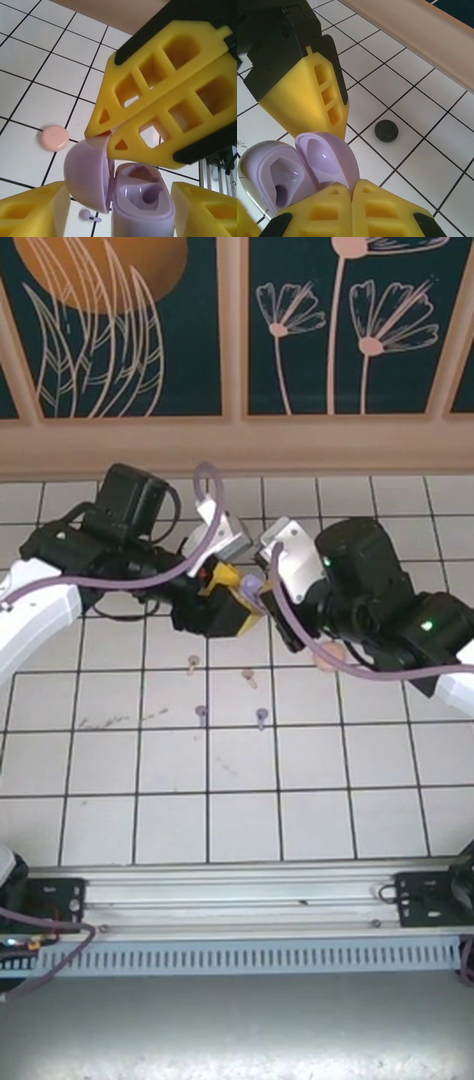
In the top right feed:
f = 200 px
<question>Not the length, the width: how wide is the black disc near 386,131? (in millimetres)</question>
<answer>50mm</answer>
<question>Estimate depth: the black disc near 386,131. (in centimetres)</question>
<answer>39.6cm</answer>
